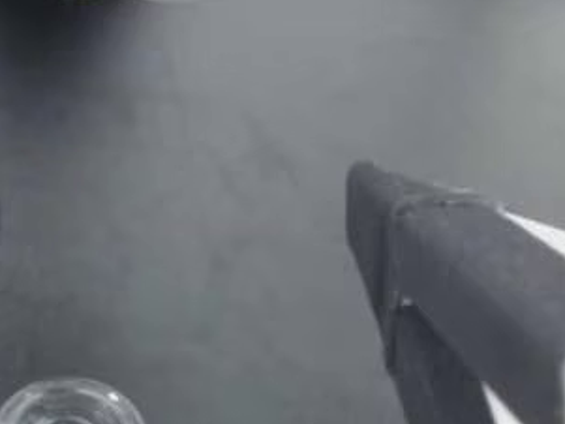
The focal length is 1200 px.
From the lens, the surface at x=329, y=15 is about 0.52 m away.
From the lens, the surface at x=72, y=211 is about 0.40 m away.
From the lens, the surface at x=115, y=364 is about 0.36 m away.
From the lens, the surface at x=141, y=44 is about 0.48 m away.
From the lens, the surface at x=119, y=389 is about 0.35 m away.
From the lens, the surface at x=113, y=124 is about 0.44 m away.
